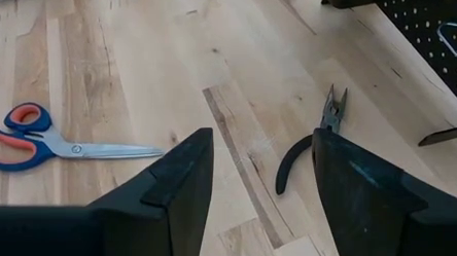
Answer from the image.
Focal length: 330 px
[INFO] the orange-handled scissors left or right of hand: Left
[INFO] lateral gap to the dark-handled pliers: 0.106m to the right
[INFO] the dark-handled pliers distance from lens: 0.379m
